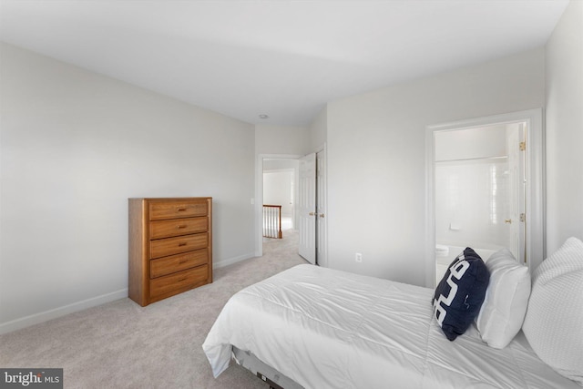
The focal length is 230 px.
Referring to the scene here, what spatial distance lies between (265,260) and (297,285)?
2.61 meters

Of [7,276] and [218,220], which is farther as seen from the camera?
[218,220]

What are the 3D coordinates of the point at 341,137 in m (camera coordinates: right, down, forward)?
(0.69, -0.80, 3.20)

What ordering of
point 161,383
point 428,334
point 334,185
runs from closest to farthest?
1. point 428,334
2. point 161,383
3. point 334,185

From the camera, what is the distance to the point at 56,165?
2.24m

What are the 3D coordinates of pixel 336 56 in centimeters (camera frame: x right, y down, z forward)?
(43, -133, 221)

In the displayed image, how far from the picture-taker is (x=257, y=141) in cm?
439

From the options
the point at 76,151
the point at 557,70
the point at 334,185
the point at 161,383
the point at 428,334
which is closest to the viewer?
the point at 428,334

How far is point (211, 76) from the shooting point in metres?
2.56

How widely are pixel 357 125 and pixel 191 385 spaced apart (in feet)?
10.1

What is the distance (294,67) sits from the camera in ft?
7.91

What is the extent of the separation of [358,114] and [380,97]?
32 cm

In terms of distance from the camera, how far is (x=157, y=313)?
2328 mm

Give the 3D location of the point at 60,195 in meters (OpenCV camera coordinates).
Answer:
(-2.28, 0.01, 2.27)

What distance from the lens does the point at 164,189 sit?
3086 millimetres

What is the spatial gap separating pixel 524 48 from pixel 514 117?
605mm

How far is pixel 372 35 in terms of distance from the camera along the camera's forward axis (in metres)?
1.91

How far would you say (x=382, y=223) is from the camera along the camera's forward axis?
2.89 meters

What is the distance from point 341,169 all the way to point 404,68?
53.2 inches

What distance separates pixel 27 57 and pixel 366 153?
3.56 m

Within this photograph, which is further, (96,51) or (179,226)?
(179,226)

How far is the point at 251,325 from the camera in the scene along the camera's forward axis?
137 cm
